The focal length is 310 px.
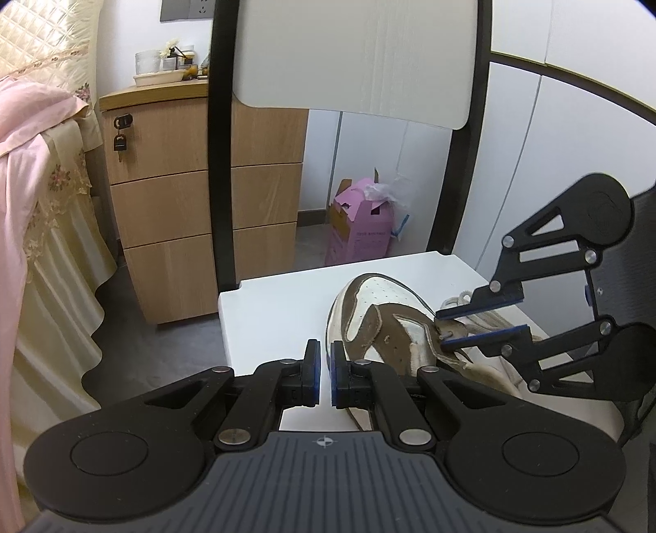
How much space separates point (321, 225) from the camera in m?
1.302

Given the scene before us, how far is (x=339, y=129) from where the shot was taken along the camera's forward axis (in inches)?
42.11

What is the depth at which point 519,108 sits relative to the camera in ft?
1.478

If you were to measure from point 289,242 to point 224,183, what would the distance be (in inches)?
18.80

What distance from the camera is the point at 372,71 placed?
266 millimetres

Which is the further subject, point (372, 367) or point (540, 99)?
point (540, 99)

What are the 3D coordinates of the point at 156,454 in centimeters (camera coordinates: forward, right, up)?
(4.8, -3.4, -3.7)

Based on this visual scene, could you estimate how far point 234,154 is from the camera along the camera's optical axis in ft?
1.805

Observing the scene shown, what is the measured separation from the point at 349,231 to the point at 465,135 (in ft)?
1.683

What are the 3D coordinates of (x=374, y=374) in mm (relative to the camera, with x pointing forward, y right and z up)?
(98, 17, -33)

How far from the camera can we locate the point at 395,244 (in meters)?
0.901

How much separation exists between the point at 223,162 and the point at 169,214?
1.242 ft

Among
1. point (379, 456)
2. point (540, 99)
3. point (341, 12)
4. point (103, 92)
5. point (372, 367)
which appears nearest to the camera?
point (379, 456)

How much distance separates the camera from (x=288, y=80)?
0.244 meters

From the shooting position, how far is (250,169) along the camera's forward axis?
1.920 ft

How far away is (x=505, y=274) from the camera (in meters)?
0.162

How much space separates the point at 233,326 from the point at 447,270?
29.0 cm

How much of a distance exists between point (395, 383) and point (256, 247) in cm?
65.3

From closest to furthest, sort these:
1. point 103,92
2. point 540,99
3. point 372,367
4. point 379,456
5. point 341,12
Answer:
point 379,456 < point 372,367 < point 341,12 < point 540,99 < point 103,92

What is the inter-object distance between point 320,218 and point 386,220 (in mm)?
499

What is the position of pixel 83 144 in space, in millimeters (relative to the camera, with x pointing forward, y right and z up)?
(570, -636, 345)

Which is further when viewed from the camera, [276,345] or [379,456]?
[276,345]

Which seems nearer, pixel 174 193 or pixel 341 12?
pixel 341 12
